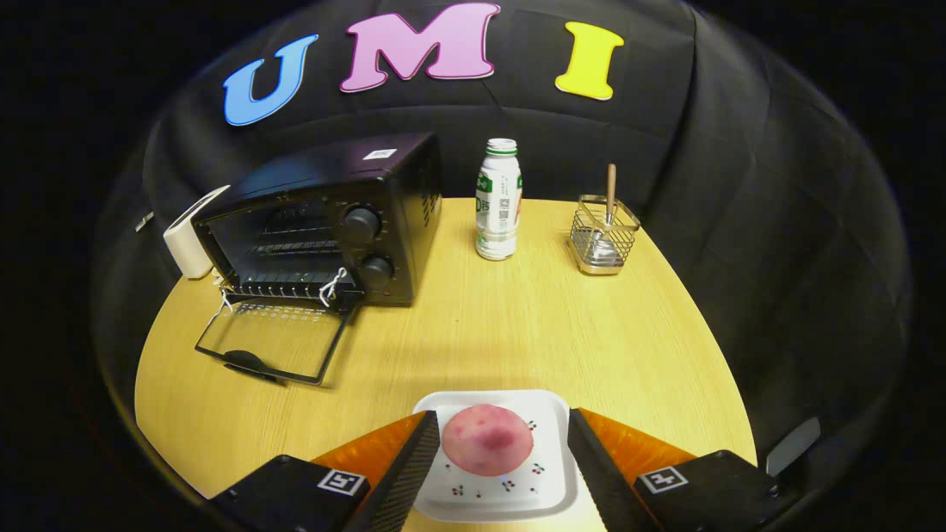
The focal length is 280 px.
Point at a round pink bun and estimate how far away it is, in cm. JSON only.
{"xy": [487, 439], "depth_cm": 23.5}
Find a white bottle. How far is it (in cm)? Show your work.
Location: (497, 201)
Edges: (476, 199), (521, 199)
Size in the image = 521 − 476 = 45 px
True size ≈ 6.1 cm
Distance = focal length × true size / size in the image = 280 × 6.1 / 45 = 38.0 cm
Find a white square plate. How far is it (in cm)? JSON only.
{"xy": [542, 487], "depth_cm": 20.2}
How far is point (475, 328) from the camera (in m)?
0.34
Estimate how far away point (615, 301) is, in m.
0.39
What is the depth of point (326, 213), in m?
0.23
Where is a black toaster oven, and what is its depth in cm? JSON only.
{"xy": [329, 224], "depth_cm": 24.0}
